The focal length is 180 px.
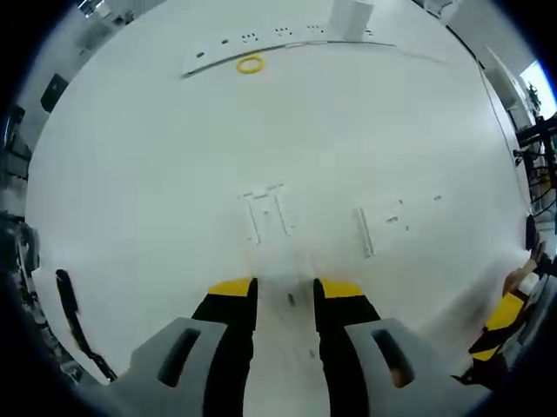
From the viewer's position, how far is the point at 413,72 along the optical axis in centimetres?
9.8

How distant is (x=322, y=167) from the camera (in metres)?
0.091

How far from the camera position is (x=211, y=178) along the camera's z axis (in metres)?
0.096

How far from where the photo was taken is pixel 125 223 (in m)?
0.096

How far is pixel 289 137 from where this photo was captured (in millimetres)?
96

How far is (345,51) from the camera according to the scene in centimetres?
10.4
